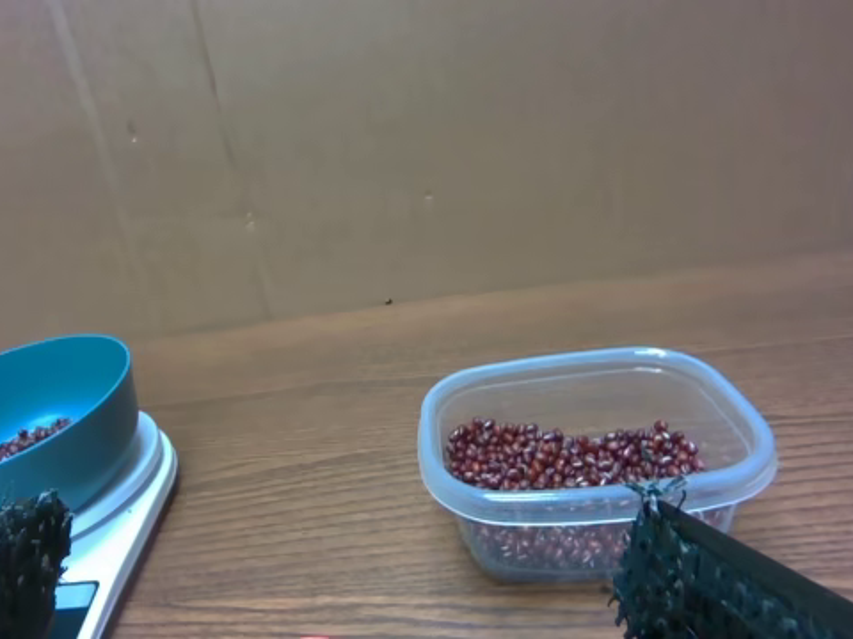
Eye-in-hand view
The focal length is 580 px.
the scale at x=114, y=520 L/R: left
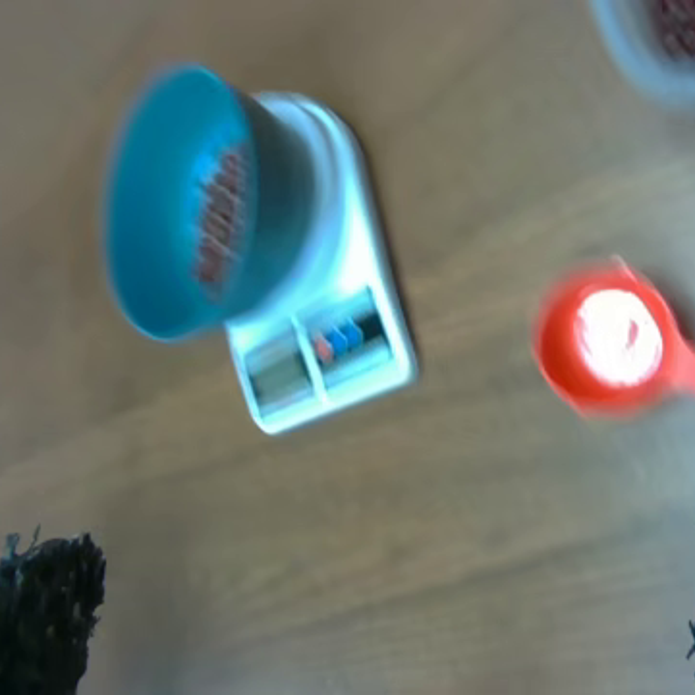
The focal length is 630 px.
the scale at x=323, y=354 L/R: left
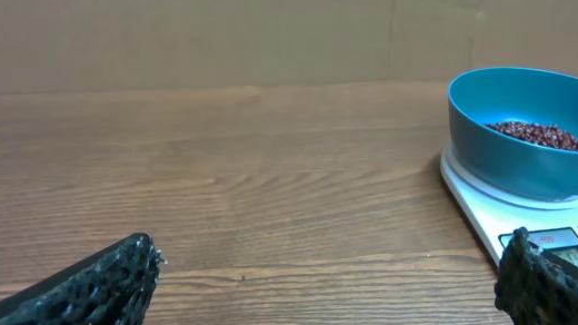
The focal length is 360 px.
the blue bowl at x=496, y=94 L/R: right
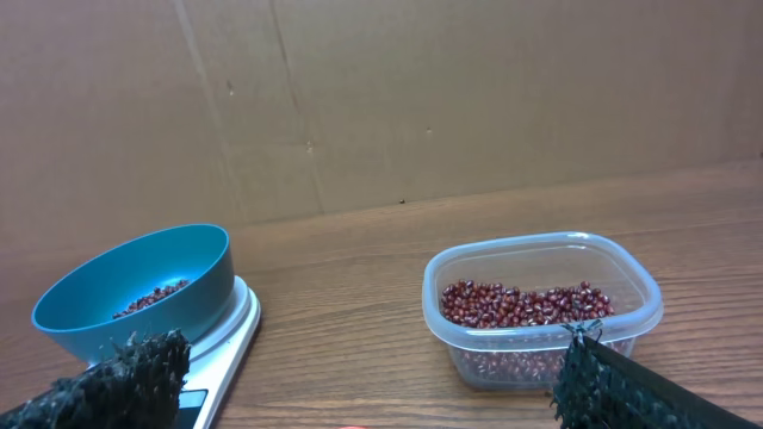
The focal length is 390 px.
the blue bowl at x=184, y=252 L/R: left
